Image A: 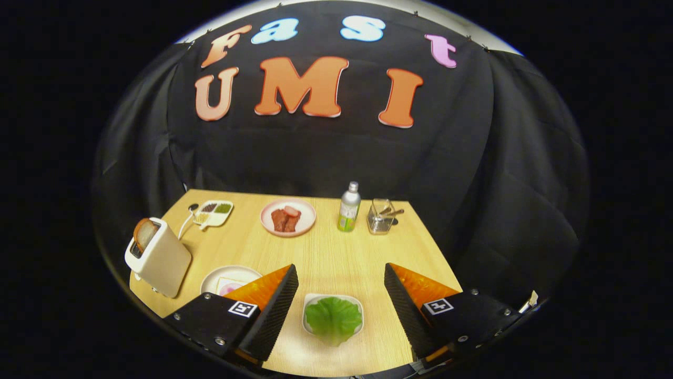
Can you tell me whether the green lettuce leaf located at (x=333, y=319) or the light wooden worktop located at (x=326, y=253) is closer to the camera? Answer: The green lettuce leaf
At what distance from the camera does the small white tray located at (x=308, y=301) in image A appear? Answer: 32.0cm
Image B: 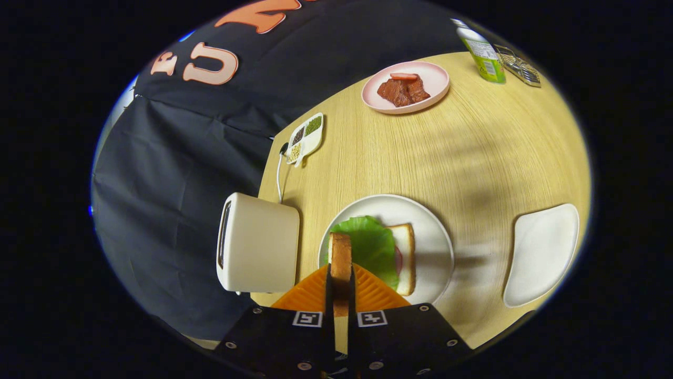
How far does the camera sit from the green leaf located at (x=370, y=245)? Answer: 21.2cm
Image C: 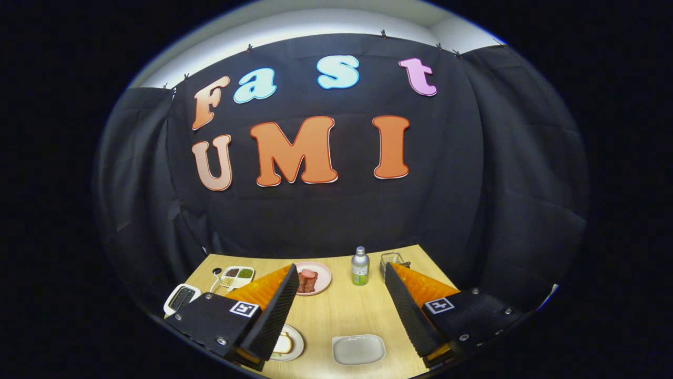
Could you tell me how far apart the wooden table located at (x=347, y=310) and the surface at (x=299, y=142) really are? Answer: 71.0cm
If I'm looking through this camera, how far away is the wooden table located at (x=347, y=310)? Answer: 42.8cm
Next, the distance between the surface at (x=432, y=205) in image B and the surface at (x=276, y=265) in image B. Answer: 29.0cm
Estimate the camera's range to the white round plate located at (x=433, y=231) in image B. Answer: 17.9cm
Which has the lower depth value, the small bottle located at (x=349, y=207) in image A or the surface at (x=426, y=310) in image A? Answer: The surface at (x=426, y=310) in image A
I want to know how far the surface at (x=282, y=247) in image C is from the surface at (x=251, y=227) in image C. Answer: 20.2cm
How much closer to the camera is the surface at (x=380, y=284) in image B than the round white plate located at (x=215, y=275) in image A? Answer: 20.4cm
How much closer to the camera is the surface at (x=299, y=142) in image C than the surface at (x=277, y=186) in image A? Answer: 15.7cm
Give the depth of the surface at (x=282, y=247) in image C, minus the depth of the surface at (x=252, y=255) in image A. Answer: 38.4cm
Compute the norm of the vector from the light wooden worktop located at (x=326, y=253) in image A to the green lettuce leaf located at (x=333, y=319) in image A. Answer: 23.8cm
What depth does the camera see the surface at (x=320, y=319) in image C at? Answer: 39.1cm
